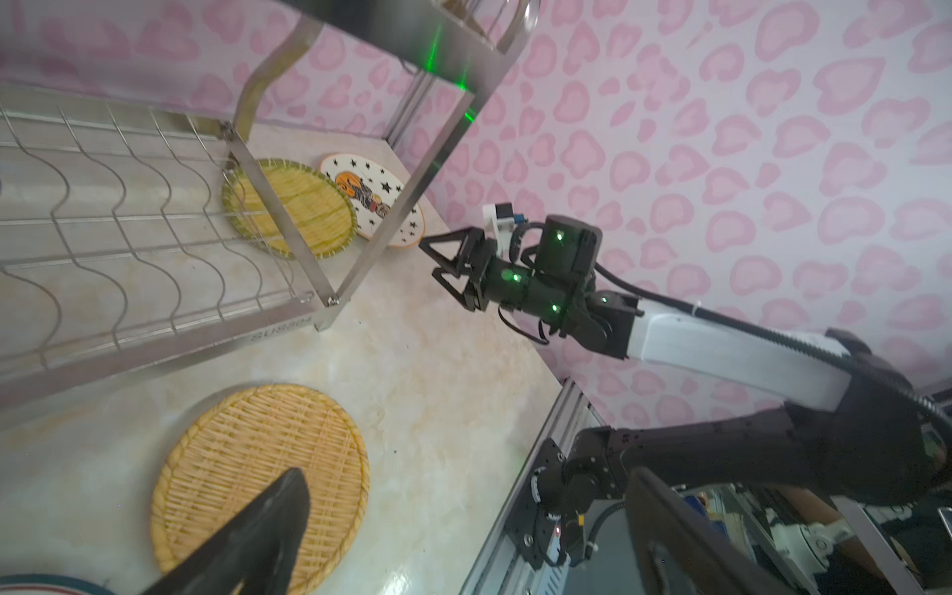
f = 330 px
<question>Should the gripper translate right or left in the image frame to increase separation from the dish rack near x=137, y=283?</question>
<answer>right</answer>
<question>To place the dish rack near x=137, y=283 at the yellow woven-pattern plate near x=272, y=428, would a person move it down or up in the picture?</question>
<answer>down</answer>
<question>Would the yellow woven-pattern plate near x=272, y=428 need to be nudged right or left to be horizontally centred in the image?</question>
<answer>right</answer>
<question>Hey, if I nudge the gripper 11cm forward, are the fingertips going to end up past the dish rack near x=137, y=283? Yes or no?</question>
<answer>no</answer>
